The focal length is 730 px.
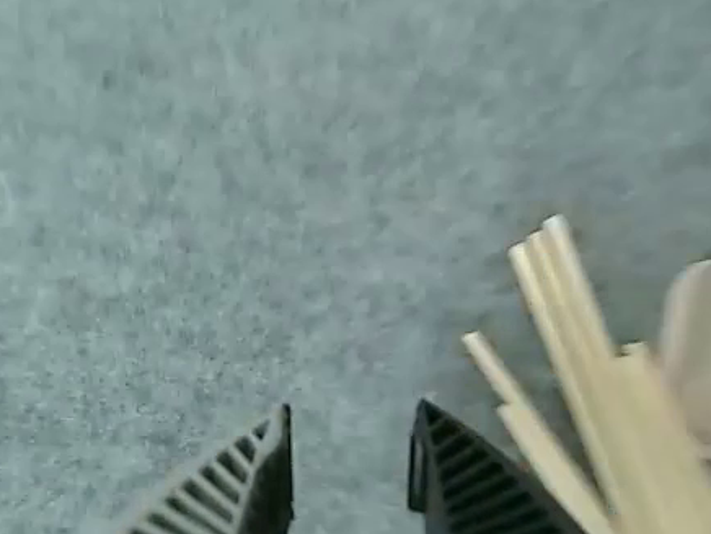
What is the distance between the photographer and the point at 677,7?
10.64 inches

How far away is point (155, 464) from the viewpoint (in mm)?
235

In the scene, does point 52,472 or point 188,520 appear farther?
point 52,472

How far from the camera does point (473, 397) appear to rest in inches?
9.24

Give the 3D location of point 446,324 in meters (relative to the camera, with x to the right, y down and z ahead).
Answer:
(0.030, 0.019, 0.243)

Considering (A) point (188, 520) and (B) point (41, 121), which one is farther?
(B) point (41, 121)

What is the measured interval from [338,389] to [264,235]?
5.9cm

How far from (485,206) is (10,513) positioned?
0.185m

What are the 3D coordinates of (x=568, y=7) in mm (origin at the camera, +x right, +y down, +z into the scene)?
(77, -93, 271)

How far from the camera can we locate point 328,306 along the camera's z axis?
0.246m

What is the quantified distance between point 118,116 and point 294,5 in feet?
0.247

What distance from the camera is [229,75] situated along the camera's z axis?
0.885 feet

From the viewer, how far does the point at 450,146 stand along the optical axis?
25.9cm

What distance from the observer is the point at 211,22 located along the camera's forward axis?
276 mm

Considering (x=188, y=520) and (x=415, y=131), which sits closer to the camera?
(x=188, y=520)

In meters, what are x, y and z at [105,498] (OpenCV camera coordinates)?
(-0.081, 0.075, 0.236)

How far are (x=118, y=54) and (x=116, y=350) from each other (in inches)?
4.23

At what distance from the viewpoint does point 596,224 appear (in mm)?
250

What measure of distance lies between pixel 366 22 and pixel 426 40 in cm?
2.3

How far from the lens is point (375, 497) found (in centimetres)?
22.8

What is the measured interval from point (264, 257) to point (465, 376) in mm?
79
